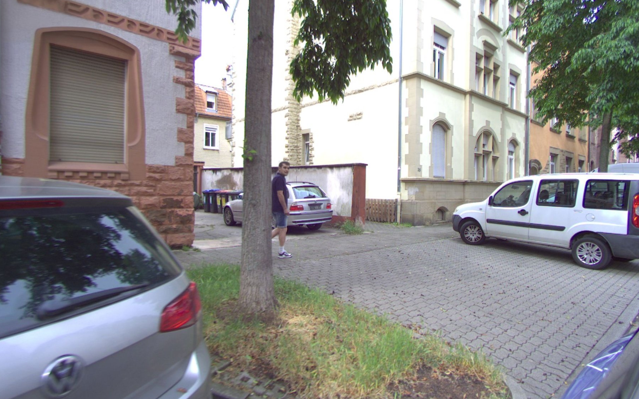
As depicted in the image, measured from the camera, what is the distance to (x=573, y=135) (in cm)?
2559

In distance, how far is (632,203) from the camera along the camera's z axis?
6.40 metres

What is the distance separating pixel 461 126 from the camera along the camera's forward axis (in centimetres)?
1489

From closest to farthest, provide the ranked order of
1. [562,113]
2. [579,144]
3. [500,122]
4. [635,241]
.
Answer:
[635,241]
[562,113]
[500,122]
[579,144]

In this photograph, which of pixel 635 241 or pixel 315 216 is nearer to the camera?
pixel 635 241

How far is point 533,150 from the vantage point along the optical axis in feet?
67.0

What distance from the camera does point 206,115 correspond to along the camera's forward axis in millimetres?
33208

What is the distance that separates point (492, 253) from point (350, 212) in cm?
433

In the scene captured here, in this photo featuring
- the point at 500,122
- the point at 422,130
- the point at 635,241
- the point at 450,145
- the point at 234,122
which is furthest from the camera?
the point at 234,122

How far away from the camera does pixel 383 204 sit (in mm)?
13560

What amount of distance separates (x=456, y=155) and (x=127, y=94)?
40.4ft

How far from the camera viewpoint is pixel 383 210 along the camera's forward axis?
45.0 feet

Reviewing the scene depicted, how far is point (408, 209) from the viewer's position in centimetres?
1299

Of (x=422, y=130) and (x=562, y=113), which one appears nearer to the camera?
(x=422, y=130)

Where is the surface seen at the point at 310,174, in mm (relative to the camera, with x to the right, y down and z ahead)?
(-326, -842, 12449)

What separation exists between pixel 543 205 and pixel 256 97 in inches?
271

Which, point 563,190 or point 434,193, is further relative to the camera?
point 434,193

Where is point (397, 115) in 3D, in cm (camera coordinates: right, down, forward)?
(296, -304, 1336)

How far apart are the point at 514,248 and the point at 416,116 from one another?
596cm

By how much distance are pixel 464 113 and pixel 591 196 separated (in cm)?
861

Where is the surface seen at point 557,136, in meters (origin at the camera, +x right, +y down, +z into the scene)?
(15.51, -3.98, 23.26)

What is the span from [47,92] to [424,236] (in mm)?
9034

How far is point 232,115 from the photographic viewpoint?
22089 millimetres
